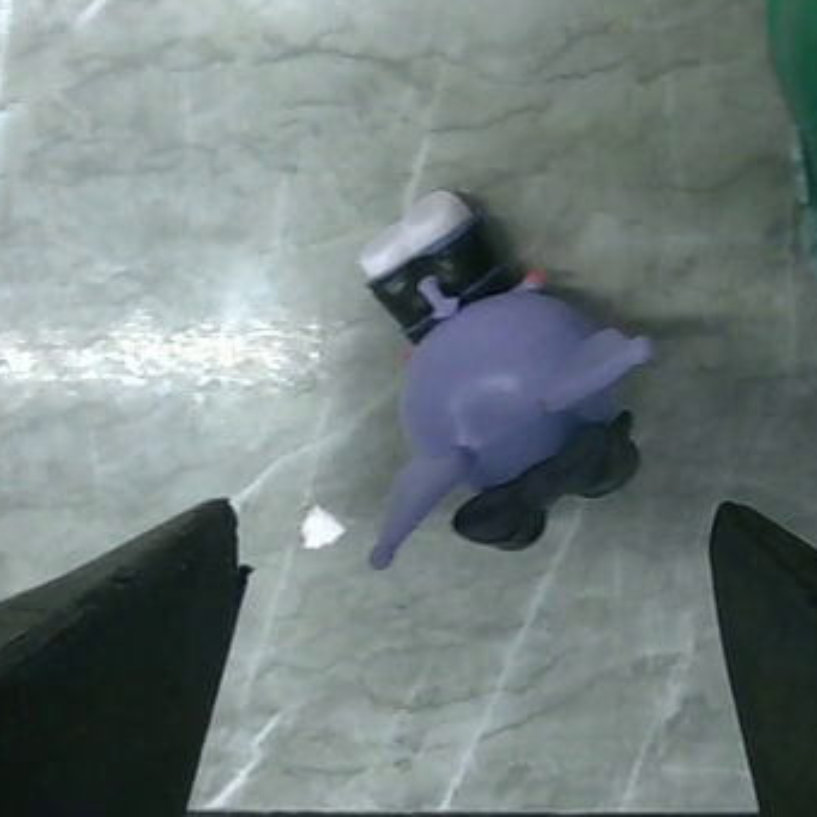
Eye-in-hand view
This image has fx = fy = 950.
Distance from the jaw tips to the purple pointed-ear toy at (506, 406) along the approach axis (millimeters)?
11 mm ahead.
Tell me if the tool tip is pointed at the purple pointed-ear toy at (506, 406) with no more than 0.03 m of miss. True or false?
True
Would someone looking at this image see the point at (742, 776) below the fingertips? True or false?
True.
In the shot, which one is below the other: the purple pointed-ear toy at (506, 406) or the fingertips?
The fingertips appear below the purple pointed-ear toy at (506, 406) in the shot.
